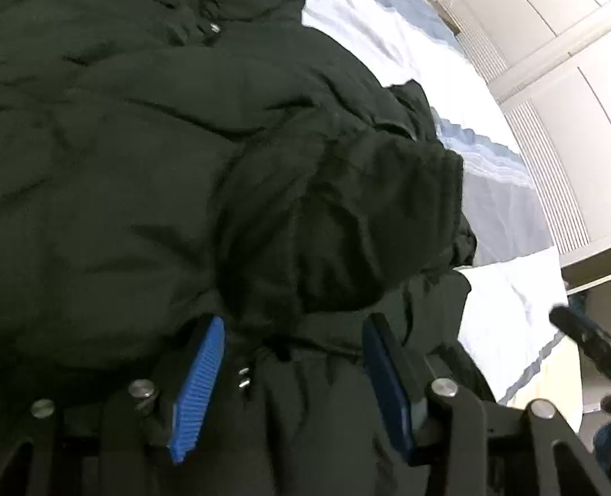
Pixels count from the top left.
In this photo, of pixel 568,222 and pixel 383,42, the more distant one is pixel 568,222.
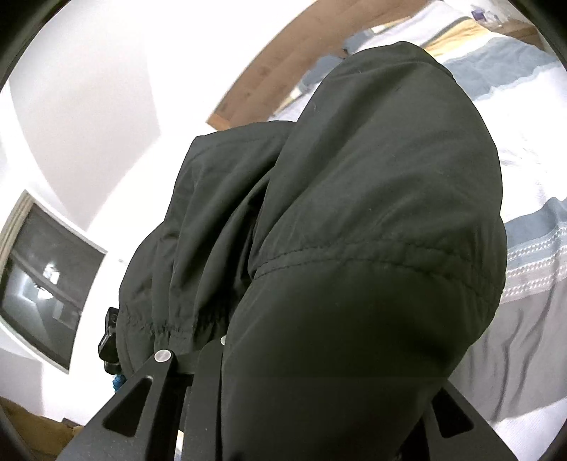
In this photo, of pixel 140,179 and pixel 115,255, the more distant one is pixel 140,179.
